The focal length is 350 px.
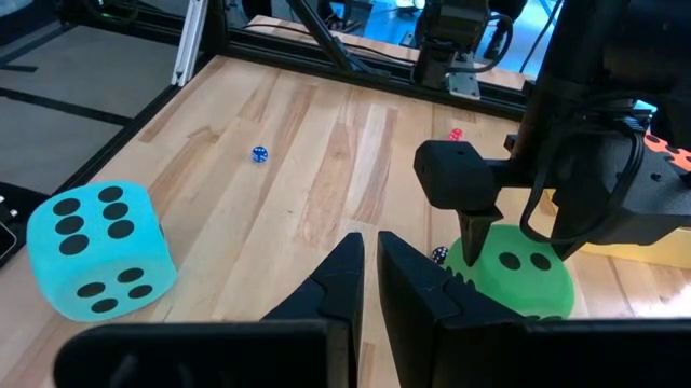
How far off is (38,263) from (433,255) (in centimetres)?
32.8

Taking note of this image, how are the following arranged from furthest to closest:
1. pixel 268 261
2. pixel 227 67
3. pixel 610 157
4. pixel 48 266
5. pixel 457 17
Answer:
pixel 227 67 > pixel 457 17 > pixel 268 261 > pixel 48 266 > pixel 610 157

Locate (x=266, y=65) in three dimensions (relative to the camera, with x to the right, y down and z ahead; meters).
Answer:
(-0.129, -0.213, 0.590)

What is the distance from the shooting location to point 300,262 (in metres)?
0.343

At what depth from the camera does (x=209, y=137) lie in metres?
0.449

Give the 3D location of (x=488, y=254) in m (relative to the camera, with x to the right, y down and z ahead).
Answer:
(0.118, 0.051, 0.285)

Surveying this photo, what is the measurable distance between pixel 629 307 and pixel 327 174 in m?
0.352

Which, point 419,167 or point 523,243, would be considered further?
point 523,243

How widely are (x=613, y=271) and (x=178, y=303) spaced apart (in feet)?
1.479

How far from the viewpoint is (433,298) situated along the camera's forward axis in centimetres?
6.7

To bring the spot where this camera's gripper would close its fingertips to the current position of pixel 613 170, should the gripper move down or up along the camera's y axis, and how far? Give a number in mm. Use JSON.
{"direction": "up", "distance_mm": 30}

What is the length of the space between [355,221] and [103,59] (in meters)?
2.339

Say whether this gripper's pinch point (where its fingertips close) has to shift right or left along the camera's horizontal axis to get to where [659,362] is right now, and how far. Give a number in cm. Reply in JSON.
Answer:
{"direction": "right", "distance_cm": 2.2}

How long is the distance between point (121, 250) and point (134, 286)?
0.131ft

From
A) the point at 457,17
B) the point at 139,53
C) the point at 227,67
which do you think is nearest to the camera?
the point at 457,17

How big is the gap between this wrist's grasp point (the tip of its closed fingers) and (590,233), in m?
0.170

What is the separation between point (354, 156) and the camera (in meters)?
0.460

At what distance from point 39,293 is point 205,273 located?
0.130 m

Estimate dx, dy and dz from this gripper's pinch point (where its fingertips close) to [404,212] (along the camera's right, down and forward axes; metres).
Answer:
(0.060, 0.006, 0.297)

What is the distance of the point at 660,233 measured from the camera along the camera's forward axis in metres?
0.198

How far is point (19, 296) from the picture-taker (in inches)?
11.21

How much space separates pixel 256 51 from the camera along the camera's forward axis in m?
0.584

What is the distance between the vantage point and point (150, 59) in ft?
6.939

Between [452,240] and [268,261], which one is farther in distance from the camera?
[452,240]

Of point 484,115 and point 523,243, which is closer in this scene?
point 523,243

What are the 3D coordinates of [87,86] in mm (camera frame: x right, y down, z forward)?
(-1359, -559, 1854)

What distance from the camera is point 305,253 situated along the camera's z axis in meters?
0.351
